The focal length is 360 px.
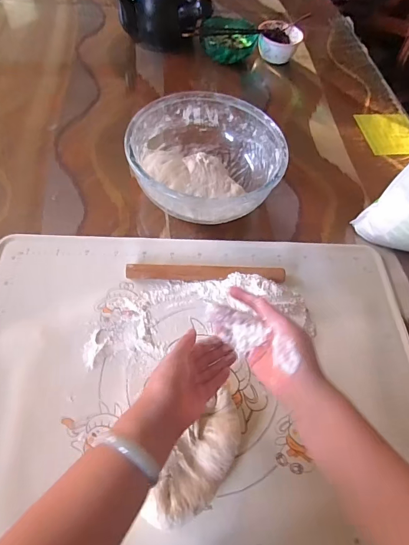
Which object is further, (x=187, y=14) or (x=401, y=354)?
(x=187, y=14)

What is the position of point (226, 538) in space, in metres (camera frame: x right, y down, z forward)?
(0.028, 0.334, 0.449)

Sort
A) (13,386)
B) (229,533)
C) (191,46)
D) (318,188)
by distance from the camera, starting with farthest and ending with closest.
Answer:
(191,46) > (318,188) > (13,386) > (229,533)

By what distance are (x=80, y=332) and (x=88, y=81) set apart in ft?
2.12

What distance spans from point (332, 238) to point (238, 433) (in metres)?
0.42

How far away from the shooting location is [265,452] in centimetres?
49.7

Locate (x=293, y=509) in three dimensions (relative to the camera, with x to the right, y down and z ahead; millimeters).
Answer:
(115, 307, 462)

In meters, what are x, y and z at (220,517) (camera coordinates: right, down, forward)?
(0.020, 0.314, 0.458)

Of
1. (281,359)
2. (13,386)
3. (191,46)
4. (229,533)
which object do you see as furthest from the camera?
(191,46)

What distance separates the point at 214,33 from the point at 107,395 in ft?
3.10

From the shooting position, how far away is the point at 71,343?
0.54 m

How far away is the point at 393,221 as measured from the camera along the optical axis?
2.064 ft

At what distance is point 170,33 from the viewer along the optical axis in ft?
3.16

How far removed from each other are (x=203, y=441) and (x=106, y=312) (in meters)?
0.24

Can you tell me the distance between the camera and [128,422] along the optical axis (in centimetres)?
32.2

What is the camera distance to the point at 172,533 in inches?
17.28

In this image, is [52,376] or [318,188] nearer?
[52,376]

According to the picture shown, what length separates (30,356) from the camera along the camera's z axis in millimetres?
519

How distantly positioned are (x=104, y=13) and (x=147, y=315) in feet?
3.10

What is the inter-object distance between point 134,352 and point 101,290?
0.395ft

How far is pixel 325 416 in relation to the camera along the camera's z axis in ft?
1.11

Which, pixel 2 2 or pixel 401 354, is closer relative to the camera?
pixel 401 354

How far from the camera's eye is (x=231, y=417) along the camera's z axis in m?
0.48
